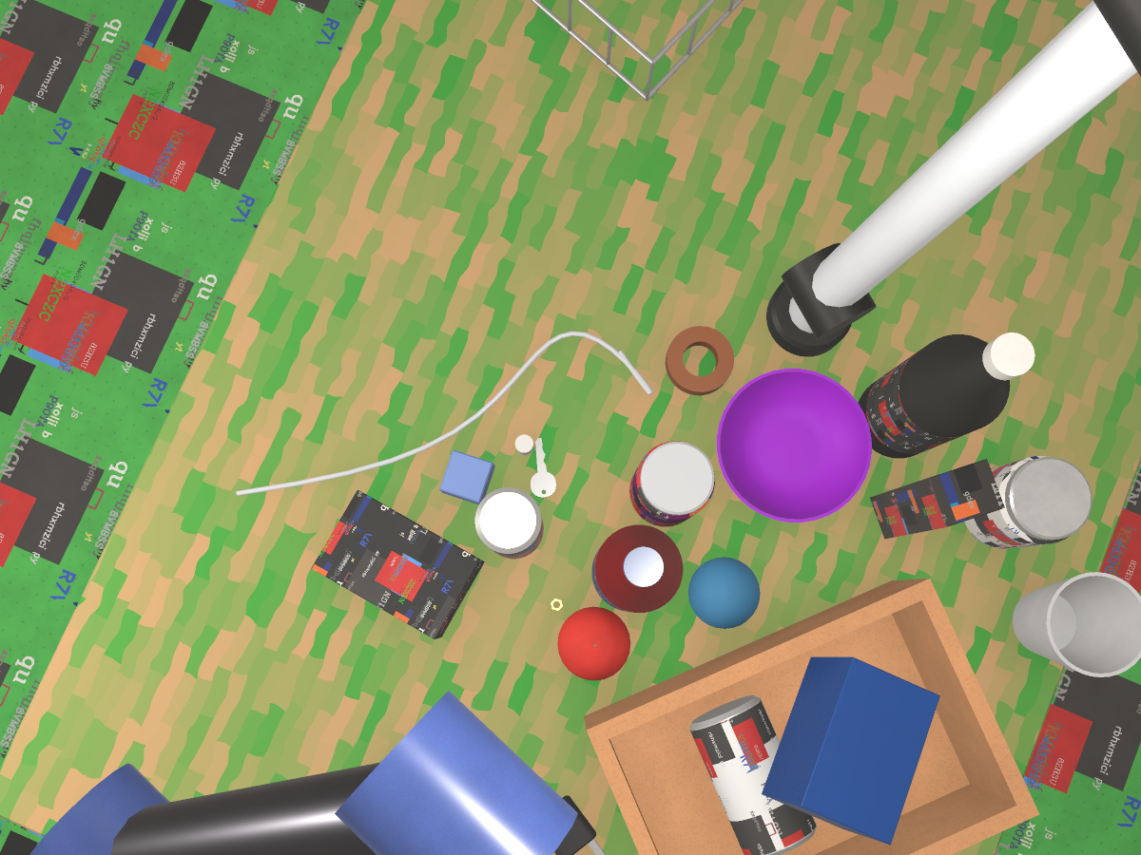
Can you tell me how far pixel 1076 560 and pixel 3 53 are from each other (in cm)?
167.3

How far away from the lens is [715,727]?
1066mm

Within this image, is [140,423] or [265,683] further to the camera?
[140,423]

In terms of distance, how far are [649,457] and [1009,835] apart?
1.091m

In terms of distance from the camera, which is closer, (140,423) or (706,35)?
(706,35)

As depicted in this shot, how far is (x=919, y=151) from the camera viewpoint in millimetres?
1202

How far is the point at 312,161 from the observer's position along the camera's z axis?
1.197 metres

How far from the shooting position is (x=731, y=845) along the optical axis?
1.114 meters

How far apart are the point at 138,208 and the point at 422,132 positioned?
2.849 ft

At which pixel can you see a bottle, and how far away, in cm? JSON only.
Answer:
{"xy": [943, 392], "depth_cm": 95.4}

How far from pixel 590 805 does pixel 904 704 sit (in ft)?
0.968

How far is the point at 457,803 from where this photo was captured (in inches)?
21.93

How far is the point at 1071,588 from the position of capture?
3.634ft

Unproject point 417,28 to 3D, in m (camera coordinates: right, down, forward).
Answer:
(-0.144, -0.377, 1.215)

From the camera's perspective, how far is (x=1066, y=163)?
3.942 feet

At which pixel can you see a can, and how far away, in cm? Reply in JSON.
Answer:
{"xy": [510, 522], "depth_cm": 102.0}

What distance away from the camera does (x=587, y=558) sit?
1.150 meters

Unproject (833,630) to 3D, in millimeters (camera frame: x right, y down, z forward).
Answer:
(209, 162, 1024)

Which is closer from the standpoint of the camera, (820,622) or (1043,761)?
(820,622)
